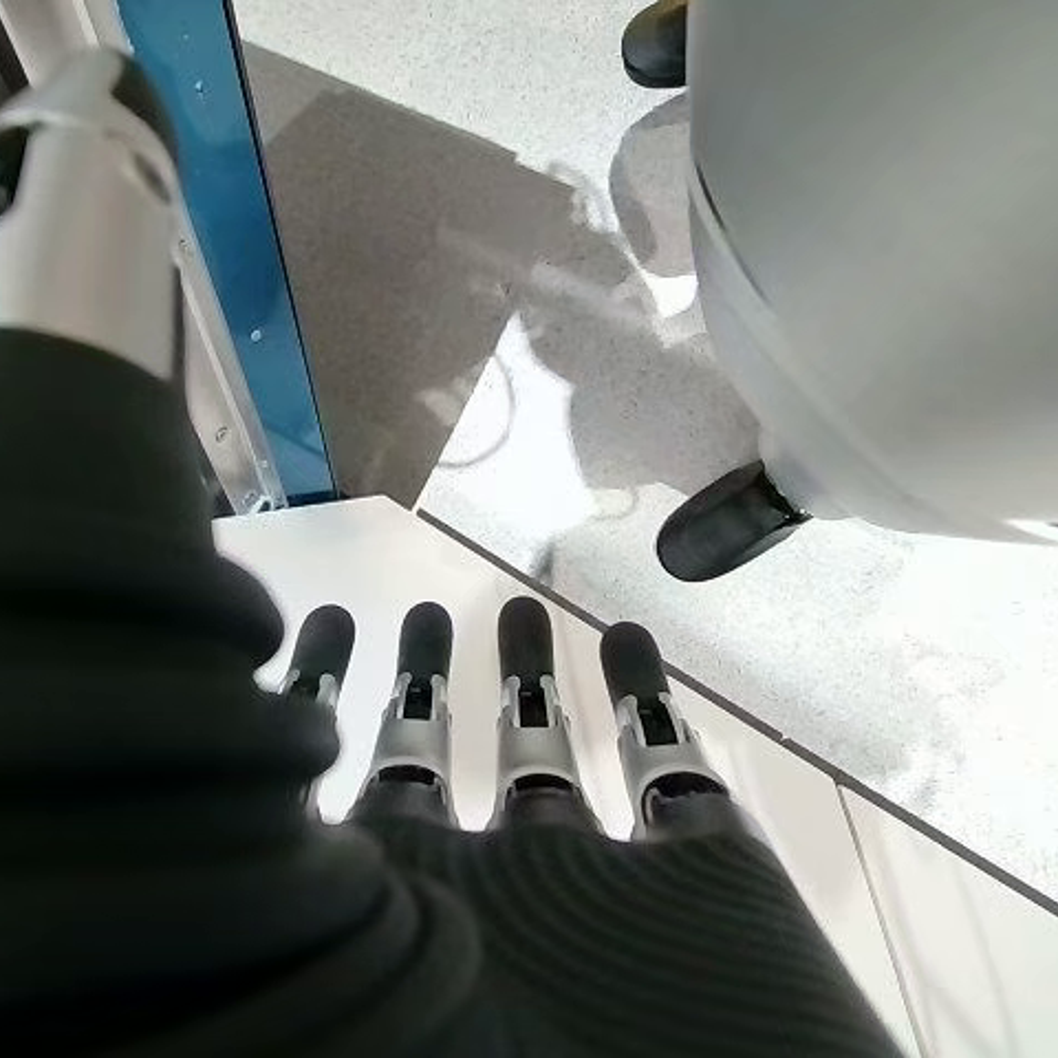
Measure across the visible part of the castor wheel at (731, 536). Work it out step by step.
True span ≈ 6.2 cm
Endpoints: (703, 493), (748, 560)
Span in pixels = √((748 - 703)² + (560 - 493)²) = 81 px
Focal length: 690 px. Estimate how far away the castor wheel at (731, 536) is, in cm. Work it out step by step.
Depth = focal length × true span / span in pixels = 690 × 6.2 / 81 = 52.8 cm
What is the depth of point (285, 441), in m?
0.436
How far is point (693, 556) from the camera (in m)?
0.564
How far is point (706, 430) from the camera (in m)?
0.582
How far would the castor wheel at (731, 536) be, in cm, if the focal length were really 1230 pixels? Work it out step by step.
Depth = focal length × true span / span in pixels = 1230 × 6.2 / 81 = 94.1 cm
